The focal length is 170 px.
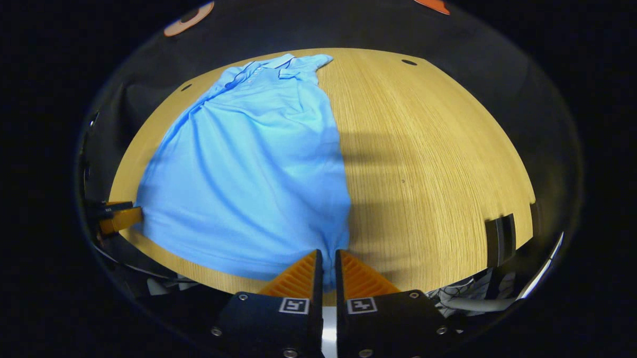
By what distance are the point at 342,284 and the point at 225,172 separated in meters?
0.183

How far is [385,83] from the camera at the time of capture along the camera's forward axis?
0.916 ft

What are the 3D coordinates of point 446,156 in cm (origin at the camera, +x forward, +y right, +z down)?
(18.3, 17.4, -3.6)

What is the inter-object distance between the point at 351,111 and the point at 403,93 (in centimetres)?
13.8

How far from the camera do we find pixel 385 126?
21.4 cm

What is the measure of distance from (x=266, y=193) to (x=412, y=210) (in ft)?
0.502

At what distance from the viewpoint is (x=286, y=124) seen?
218 millimetres

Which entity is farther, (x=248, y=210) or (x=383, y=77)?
(x=383, y=77)

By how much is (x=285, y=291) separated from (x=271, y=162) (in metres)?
0.149

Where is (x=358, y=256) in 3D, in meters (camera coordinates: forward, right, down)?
(0.138, 0.036, 0.081)

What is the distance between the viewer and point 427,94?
261 millimetres

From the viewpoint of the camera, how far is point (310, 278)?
94 millimetres

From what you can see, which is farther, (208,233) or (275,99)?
(275,99)

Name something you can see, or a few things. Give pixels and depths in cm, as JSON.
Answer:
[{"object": "table", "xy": [435, 161], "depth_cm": 18.0}, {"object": "shirt", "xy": [251, 166], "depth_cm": 18.5}]

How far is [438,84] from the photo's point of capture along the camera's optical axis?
0.290m

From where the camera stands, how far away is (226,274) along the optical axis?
0.428ft

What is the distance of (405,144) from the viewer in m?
0.196

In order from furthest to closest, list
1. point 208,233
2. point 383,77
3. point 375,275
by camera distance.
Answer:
point 383,77 → point 208,233 → point 375,275
